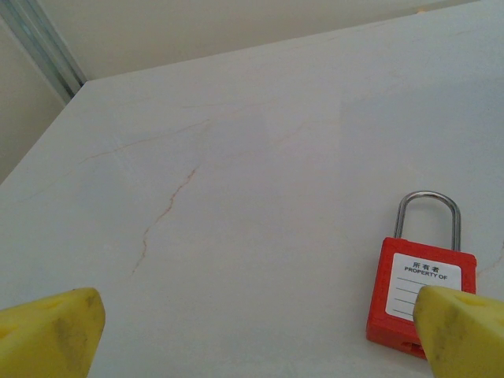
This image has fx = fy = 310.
After a top-bottom mirror of this image, would the white label at (413, 273) sit in the right or left half?
right
If this image were projected onto a see-through screen, is the silver shackle at (424, 193) on the left or right for viewers on the projector's side?
right
